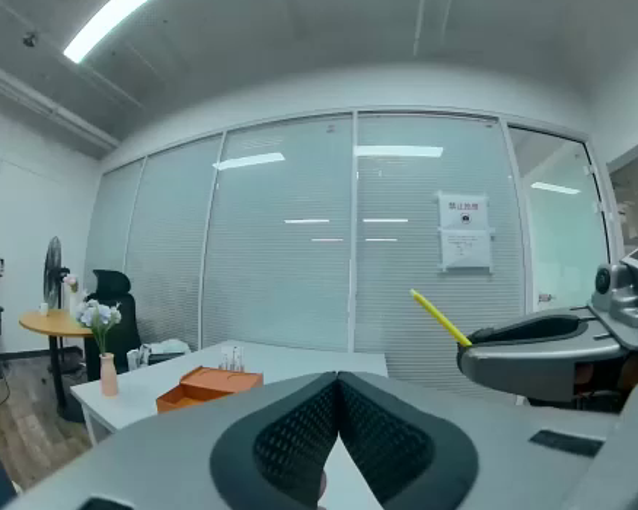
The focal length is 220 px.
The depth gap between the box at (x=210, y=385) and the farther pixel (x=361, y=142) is 2.7 feet.
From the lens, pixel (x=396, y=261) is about 4.1 feet away.
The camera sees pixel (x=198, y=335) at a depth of 4.9 feet.
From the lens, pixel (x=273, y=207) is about 4.9 feet away.
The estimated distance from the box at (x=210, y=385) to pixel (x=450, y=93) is 7.5 feet.
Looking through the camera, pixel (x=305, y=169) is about 4.9 feet away.
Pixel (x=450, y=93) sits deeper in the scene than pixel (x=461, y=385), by 0.9 feet.
